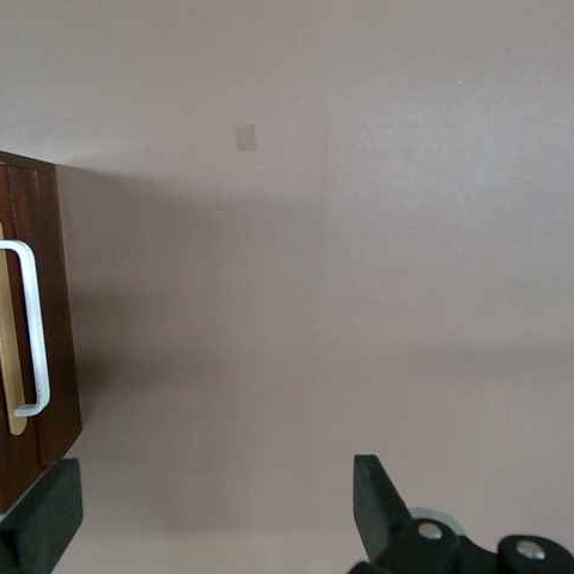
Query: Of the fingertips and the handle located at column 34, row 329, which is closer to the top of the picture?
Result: The handle located at column 34, row 329.
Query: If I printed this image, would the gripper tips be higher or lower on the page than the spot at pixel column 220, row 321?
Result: Lower.
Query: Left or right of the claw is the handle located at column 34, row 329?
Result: Left.
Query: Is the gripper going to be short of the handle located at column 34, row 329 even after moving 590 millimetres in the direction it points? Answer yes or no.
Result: No.
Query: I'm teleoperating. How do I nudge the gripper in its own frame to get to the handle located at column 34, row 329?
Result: 185 millimetres to the left, 25 millimetres down, 265 millimetres forward.
